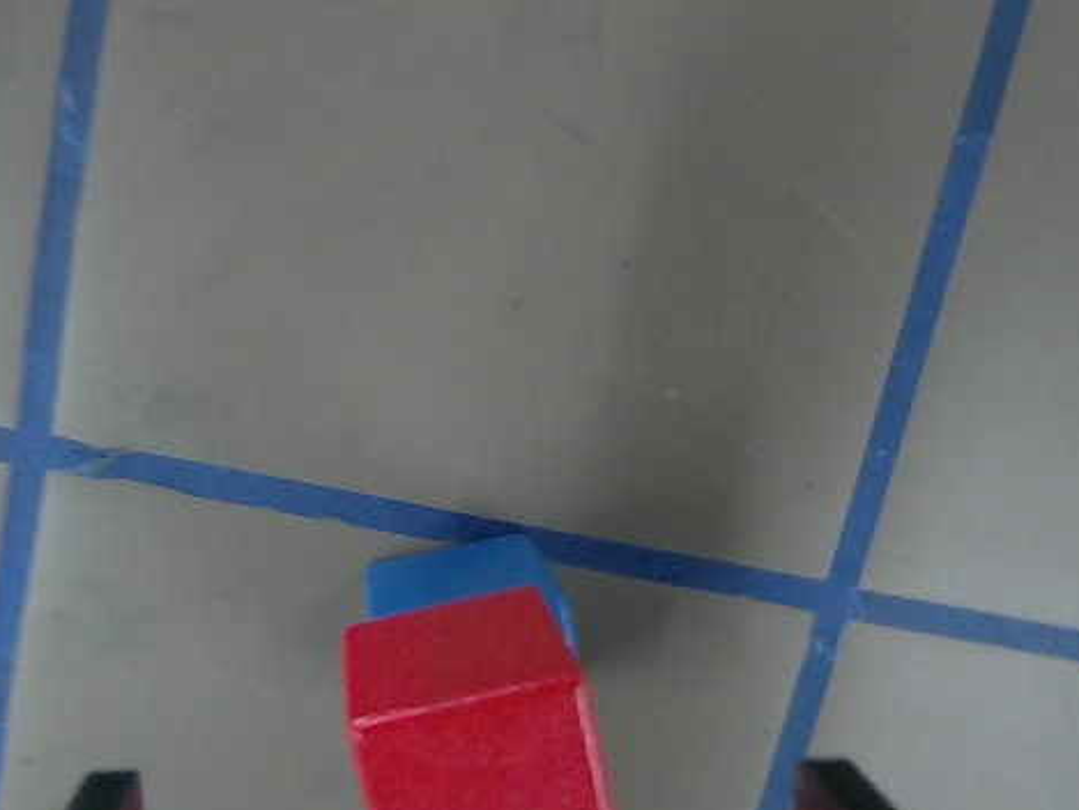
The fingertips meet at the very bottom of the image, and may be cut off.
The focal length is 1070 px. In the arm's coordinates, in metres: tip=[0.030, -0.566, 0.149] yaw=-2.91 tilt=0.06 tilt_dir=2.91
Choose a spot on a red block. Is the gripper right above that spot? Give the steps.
Red block: pixel (472, 726)
Going straight down, the gripper lands at: (425, 643)
Gap right in the image ≈ 0.008 m
Gap up in the image ≈ -0.010 m
Image right, in the arm's axes = (cos(yaw), sin(yaw)) = (cos(-2.91), sin(-2.91)) = (-0.973, -0.230)
Image up, in the arm's axes = (-sin(yaw), cos(yaw)) = (0.230, -0.973)
Move = gap right × image right + gap up × image up = 0.008 × (-0.973, -0.230) + (-0.010) × (0.230, -0.973) = (-0.010, 0.008) m
New position = tip + move = (0.030, -0.566) + (-0.010, 0.008) = (0.020, -0.558) m
Length of the move = √((-0.010)² + 0.008²) = 0.013 m
Lined up (within 0.02 m)? 0.013 < 0.02, so yes
